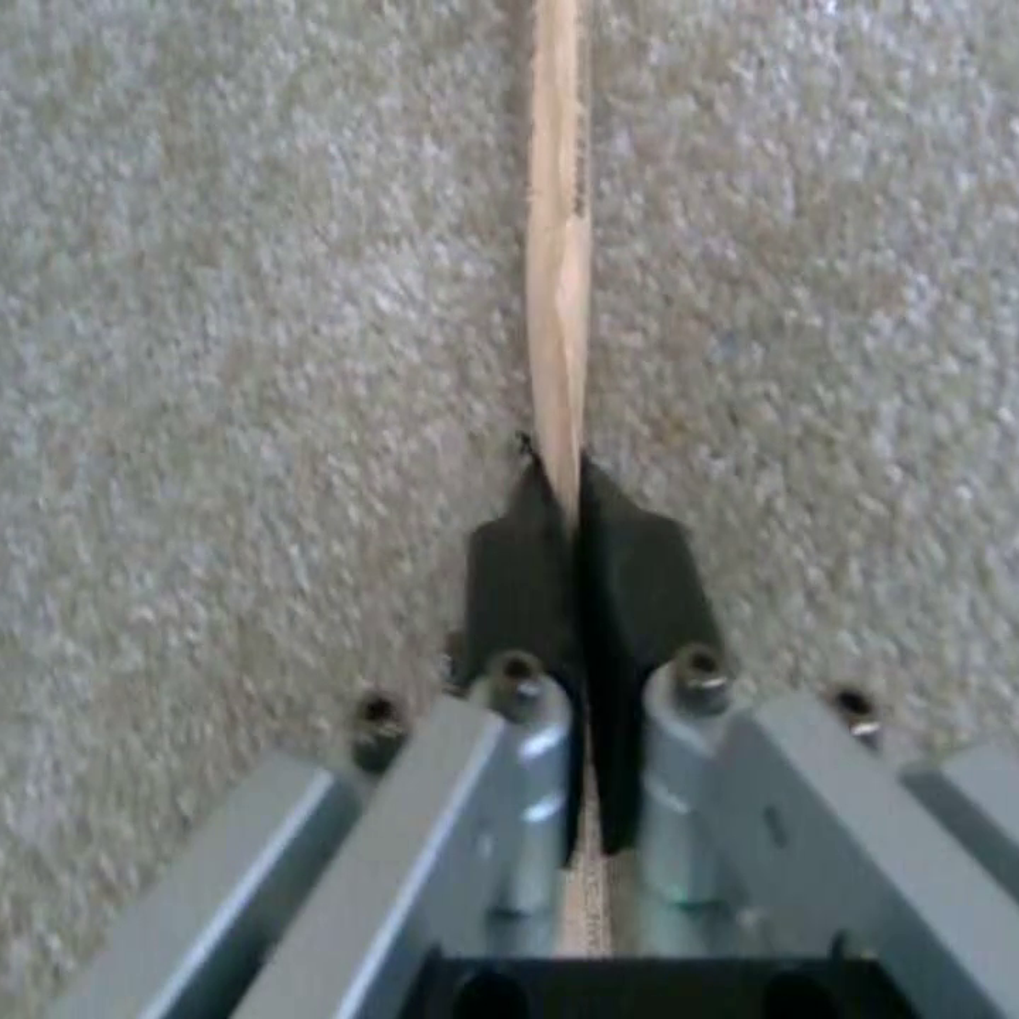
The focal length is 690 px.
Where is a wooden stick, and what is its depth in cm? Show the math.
Pixel: (556, 153)
Edge pixels: (527, 266), (589, 266)
Span in the image = 589 - 527 = 62 px
Physical span ≈ 1.2 cm
Depth = focal length × physical span / span in the image = 690 × 1.2 / 62 = 13.4 cm
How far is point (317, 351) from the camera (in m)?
0.137
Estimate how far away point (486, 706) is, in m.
0.087
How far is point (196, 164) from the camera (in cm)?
14.8
